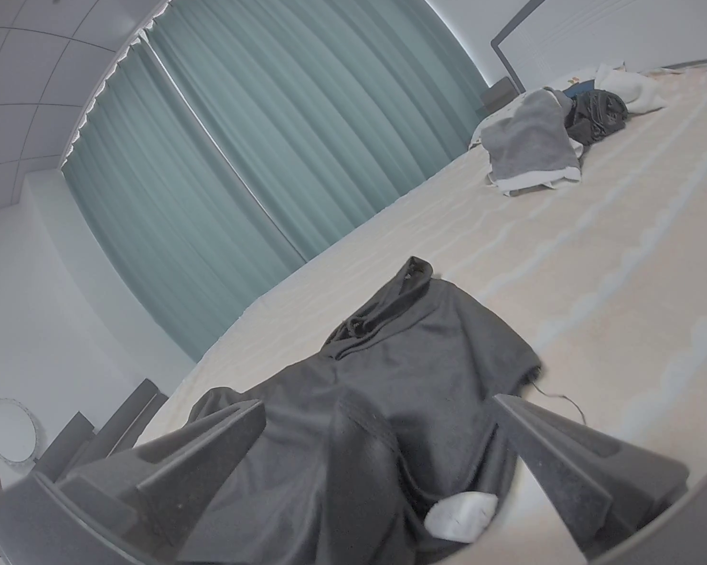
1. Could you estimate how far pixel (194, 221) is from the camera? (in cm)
168.8 centimeters.
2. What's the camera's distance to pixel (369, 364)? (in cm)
22.9 centimeters.
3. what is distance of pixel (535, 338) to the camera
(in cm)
13.4 centimeters.
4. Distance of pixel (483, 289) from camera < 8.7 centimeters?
Nope.
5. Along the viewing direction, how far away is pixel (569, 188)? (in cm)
23.5 centimeters.
